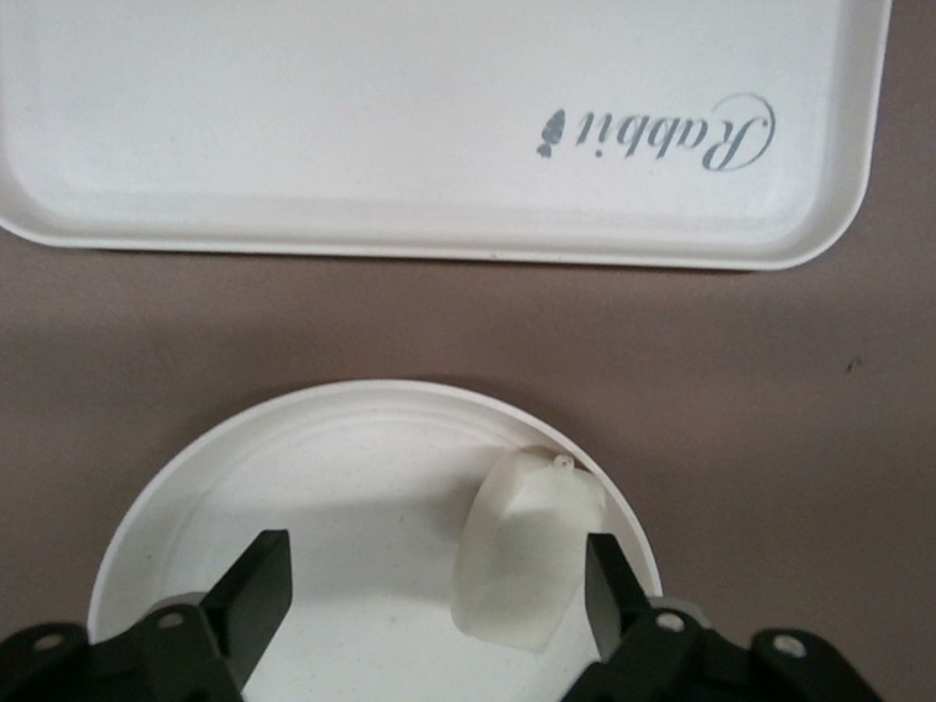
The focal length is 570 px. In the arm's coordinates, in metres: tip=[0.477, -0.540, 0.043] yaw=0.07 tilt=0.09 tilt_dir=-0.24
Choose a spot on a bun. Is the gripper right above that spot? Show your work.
Bun: pixel (522, 550)
Going straight down, the gripper lands at: (434, 511)
Gap right in the picture ≈ 0.026 m
Gap up in the picture ≈ 0.003 m
Picture right, in the arm's axes = (cos(yaw), sin(yaw)) = (cos(0.07), sin(0.07)) = (0.998, 0.070)
Picture up, in the arm's axes = (-sin(yaw), cos(yaw)) = (-0.070, 0.998)
Move = gap right × picture right + gap up × picture up = 0.026 × (0.998, 0.070) + 0.003 × (-0.070, 0.998) = (0.026, 0.005) m
Goal = tip + move = (0.477, -0.540) + (0.026, 0.005) = (0.503, -0.535) m
Length of the move = √(0.026² + 0.005²) = 0.026 m
Lined up (within 0.02 m)? 0.026 ≥ 0.02, so no
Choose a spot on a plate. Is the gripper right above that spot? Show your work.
Plate: pixel (353, 484)
Going straight down, the gripper lands at: (434, 511)
Gap right in the picture ≈ -0.029 m
Gap up in the picture ≈ 0.012 m
Picture right, in the arm's axes = (cos(yaw), sin(yaw)) = (cos(0.07), sin(0.07)) = (0.998, 0.070)
Picture up, in the arm's axes = (-sin(yaw), cos(yaw)) = (-0.070, 0.998)
Move = gap right × picture right + gap up × picture up = -0.029 × (0.998, 0.070) + 0.012 × (-0.070, 0.998) = (-0.030, 0.010) m
Goal = tip + move = (0.477, -0.540) + (-0.030, 0.010) = (0.447, -0.530) m
Length of the move = √((-0.030)² + 0.010²) = 0.032 m
Lined up (within 0.02 m)? 0.032 ≥ 0.02, so no
